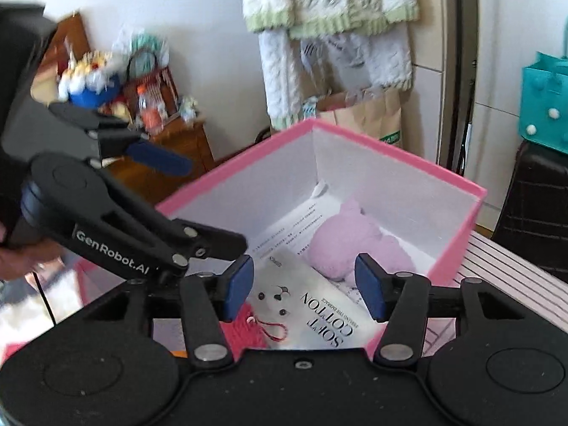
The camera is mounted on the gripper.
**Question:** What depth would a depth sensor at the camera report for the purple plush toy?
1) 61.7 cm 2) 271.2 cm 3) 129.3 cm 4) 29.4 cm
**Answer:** 4) 29.4 cm

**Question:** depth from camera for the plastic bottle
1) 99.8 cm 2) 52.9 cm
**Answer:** 1) 99.8 cm

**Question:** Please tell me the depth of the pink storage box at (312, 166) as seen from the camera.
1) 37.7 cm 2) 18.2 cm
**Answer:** 1) 37.7 cm

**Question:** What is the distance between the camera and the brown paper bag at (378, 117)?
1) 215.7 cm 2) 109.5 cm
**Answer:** 2) 109.5 cm

